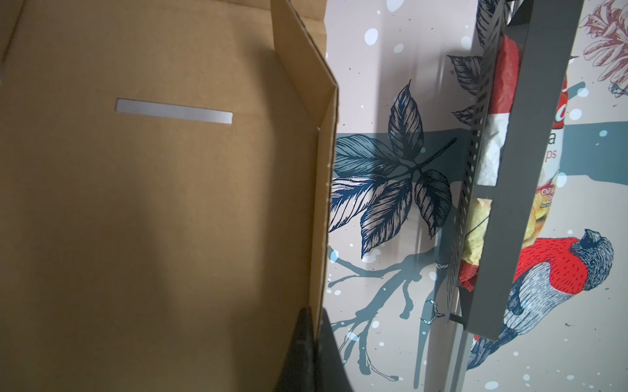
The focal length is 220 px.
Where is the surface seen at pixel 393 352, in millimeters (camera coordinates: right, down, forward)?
(191, 356, 524)

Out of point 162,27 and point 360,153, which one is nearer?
point 162,27

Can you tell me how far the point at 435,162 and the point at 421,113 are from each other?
0.294 ft

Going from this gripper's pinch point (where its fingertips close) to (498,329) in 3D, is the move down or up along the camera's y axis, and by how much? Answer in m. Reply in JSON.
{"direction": "down", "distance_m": 0.119}

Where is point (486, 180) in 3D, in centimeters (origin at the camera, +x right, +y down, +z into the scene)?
(20.6, -1.4, 26.1)

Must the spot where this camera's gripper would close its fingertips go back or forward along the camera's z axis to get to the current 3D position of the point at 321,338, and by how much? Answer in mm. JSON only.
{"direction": "back", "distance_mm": 20}

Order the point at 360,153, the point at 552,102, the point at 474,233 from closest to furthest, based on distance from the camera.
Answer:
the point at 552,102
the point at 474,233
the point at 360,153

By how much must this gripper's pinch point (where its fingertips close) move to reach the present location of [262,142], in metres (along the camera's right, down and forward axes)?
(-0.025, -0.075, 0.022)

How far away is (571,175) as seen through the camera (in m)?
0.39

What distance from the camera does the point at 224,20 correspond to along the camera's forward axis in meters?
0.12

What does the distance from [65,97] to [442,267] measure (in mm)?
559

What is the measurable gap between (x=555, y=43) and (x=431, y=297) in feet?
1.44

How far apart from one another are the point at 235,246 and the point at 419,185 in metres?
0.41

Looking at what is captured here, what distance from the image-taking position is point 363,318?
520 mm

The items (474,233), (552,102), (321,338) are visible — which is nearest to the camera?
(321,338)

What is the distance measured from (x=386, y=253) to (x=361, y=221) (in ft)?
0.28

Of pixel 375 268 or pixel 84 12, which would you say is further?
pixel 375 268

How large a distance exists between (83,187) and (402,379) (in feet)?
2.26

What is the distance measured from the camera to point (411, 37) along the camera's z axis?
1.230ft

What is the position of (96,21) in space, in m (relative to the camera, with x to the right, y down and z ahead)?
(-0.109, -0.081, 0.111)

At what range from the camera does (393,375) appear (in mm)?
537

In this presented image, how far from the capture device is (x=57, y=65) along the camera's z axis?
0.11 metres

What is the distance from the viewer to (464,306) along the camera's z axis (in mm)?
316

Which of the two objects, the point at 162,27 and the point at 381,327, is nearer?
the point at 162,27

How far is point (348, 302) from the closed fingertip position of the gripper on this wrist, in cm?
47.2

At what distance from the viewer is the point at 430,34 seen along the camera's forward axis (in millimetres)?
370

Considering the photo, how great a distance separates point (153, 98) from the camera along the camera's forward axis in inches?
4.35
